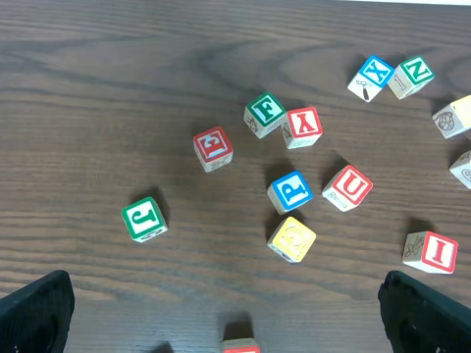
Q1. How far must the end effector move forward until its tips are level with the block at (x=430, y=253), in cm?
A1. 15.5

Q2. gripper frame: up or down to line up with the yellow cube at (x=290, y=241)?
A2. down

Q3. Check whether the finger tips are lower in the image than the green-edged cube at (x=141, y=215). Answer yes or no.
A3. yes

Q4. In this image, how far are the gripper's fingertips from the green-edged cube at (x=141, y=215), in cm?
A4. 20.2

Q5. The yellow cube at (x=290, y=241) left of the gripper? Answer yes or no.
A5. no

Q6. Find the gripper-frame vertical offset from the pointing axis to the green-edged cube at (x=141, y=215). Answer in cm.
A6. down 8.3

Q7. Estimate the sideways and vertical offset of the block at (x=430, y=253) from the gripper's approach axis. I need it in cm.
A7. right 18.6; down 11.5

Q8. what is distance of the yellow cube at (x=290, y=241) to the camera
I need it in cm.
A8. 28.3

